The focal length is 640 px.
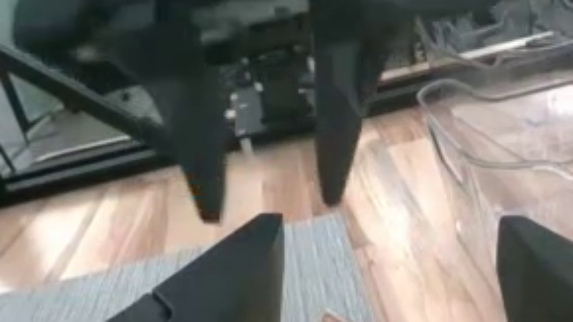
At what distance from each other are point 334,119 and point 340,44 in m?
0.03

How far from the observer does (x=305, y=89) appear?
76.9 cm

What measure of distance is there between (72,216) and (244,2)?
1.738 feet

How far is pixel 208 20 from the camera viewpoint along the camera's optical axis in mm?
244

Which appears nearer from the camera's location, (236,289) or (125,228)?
(236,289)

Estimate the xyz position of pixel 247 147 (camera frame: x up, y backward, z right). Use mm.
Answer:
(17, -755, -43)

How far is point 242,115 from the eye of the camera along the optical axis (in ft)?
2.54

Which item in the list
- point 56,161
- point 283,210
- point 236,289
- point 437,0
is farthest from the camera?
point 56,161

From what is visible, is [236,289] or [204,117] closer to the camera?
[236,289]

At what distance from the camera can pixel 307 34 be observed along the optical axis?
24.6cm

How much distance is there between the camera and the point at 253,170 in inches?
27.82

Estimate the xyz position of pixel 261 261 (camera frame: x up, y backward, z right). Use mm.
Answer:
(-13, -86, -3)

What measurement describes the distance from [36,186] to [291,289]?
43.4 centimetres

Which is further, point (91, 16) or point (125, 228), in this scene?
point (125, 228)

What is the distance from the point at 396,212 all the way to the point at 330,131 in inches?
12.03

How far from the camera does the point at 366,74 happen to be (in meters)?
0.23

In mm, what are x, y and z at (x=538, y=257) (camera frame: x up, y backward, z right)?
(-13, -86, 35)

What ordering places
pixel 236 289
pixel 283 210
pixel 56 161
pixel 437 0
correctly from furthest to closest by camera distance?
pixel 56 161 > pixel 283 210 > pixel 437 0 > pixel 236 289

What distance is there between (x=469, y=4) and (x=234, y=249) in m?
0.16

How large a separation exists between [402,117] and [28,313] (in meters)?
0.43

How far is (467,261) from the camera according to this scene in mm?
442

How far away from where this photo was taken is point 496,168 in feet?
1.09

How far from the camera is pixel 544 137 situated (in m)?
0.58
